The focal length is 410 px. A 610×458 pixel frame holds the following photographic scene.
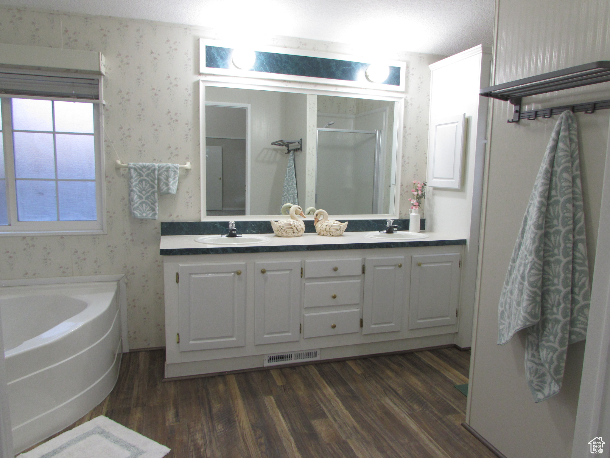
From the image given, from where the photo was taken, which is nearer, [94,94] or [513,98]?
[513,98]

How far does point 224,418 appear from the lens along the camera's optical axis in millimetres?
2127

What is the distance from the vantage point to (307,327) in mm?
2672

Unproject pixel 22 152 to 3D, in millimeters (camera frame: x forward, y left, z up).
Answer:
(2664, 1822, 491)

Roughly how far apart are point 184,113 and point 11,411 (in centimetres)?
194

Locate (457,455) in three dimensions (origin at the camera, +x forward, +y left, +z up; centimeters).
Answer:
(187, -69, -103)

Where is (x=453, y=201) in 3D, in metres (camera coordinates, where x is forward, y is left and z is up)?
(3.12, -1.13, 0.21)

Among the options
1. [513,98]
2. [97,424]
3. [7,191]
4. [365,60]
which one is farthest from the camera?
[365,60]

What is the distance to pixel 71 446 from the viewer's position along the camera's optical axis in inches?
73.6

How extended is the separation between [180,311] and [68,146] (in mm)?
1359

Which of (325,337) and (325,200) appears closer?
(325,337)

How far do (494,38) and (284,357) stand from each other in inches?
84.6

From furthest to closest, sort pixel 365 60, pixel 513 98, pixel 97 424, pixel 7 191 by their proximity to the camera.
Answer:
pixel 365 60 → pixel 7 191 → pixel 97 424 → pixel 513 98

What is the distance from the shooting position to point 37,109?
266 cm

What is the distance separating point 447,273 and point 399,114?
1312 mm

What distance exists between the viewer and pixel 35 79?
2.57m

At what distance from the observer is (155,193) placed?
107 inches

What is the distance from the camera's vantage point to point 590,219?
1.45 meters

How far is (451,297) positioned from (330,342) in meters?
0.97

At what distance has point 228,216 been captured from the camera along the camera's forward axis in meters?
2.99

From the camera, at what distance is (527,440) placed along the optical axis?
172 centimetres

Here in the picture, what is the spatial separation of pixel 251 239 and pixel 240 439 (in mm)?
1288
